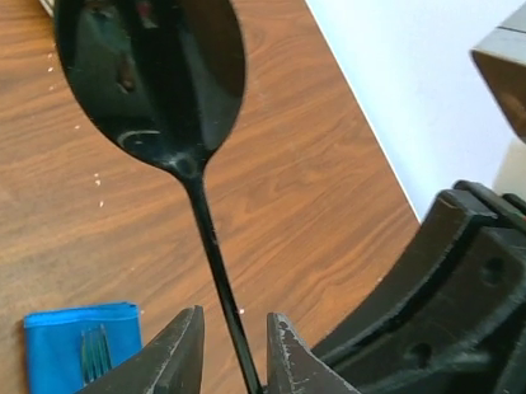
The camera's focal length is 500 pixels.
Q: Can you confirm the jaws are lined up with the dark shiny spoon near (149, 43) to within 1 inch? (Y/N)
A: N
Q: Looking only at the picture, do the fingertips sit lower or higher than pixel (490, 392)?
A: Higher
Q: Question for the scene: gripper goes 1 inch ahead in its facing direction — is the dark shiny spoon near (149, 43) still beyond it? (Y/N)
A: N
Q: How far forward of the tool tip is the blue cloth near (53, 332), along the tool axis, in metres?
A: ~0.101 metres
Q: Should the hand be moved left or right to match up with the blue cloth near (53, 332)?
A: Left
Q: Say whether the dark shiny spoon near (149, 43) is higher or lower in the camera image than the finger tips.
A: Higher
